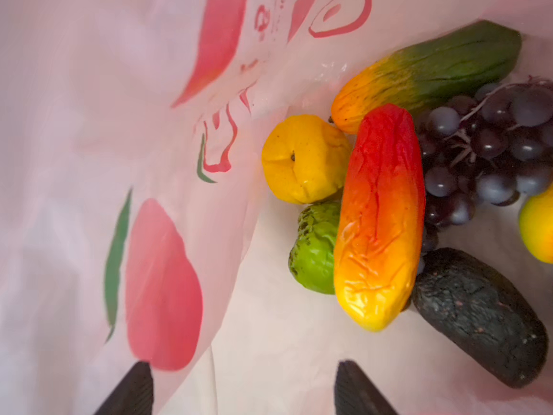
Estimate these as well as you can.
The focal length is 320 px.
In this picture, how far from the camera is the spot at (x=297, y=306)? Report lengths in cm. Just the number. 32.1
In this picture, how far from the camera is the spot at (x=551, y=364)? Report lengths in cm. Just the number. 21.6
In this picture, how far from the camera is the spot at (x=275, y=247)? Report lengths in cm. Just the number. 34.0
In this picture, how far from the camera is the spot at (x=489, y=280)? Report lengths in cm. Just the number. 20.2
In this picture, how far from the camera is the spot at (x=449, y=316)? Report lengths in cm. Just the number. 20.6
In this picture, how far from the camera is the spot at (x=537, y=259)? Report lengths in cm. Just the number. 22.7
